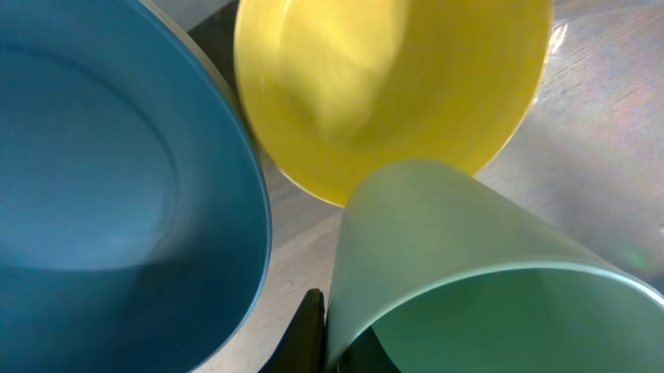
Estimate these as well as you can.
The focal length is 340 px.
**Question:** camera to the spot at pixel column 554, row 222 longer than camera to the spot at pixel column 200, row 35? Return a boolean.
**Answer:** true

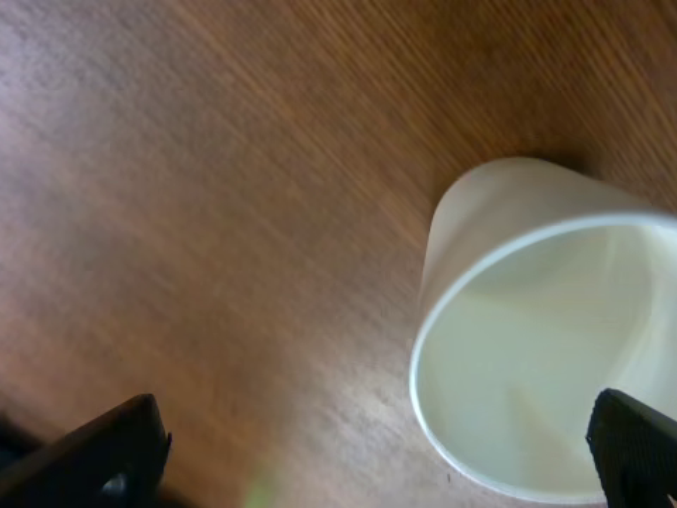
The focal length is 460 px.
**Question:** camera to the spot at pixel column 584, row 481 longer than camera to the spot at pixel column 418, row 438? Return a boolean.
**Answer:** false

